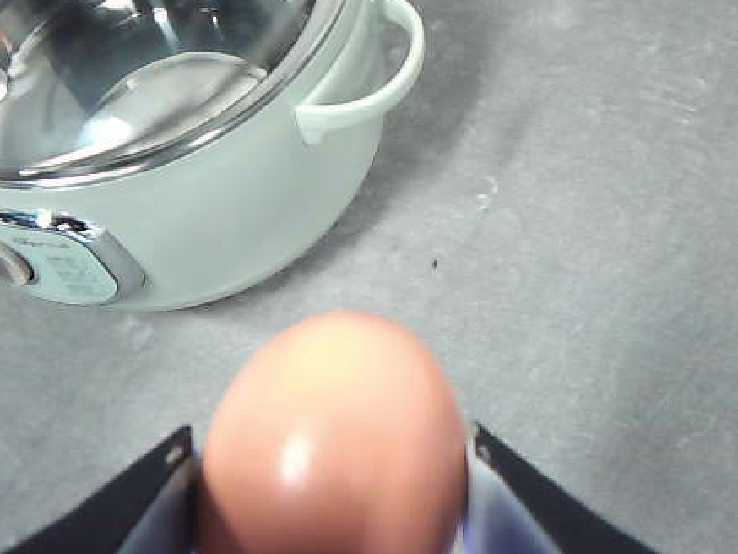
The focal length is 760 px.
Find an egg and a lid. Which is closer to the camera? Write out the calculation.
Egg: pixel (333, 470), depth ≈ 10.5 cm
Lid: pixel (85, 38), depth ≈ 45.5 cm
Compare the depths: 10.5 < 45.5
Answer: egg
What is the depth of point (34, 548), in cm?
8.7
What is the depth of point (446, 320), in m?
0.39
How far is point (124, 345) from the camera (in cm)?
40.8
